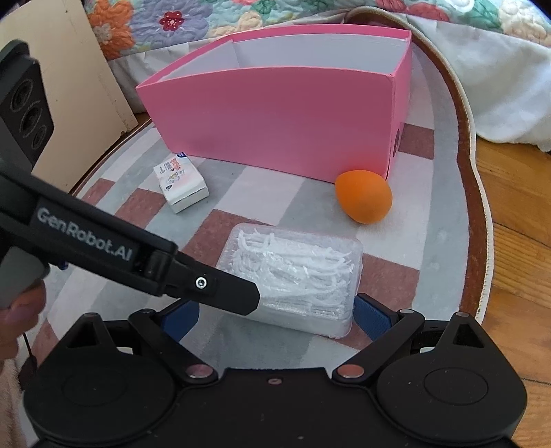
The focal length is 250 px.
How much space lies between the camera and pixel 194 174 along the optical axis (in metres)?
0.242

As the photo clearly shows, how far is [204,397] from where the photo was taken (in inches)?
1.88

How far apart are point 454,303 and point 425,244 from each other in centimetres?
5.2

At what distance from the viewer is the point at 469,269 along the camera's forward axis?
0.500 ft

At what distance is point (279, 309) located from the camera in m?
0.123

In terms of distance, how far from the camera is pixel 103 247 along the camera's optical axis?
62 mm

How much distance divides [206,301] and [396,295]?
0.125 m

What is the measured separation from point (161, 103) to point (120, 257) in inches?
9.69

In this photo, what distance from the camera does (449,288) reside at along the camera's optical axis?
0.149 metres

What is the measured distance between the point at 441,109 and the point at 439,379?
0.330 meters

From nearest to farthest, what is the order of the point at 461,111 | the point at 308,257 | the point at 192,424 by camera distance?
the point at 192,424 < the point at 308,257 < the point at 461,111

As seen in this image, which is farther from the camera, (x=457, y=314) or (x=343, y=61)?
(x=343, y=61)

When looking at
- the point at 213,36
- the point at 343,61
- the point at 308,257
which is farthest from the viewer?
the point at 213,36

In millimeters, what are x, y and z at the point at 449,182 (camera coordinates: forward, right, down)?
(203, 172, -56)

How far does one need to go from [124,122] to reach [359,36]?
45.1 centimetres

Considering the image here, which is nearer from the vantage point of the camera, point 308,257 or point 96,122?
point 308,257

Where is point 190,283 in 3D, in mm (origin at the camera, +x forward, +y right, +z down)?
(92, -32, 17)

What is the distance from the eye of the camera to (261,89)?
0.172 m

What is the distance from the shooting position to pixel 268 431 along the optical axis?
0.127 ft

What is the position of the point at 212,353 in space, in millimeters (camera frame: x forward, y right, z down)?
(158, -42, 78)

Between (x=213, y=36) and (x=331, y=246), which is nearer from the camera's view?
(x=331, y=246)

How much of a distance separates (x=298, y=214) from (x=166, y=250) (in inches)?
5.92

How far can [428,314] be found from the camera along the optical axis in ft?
0.471
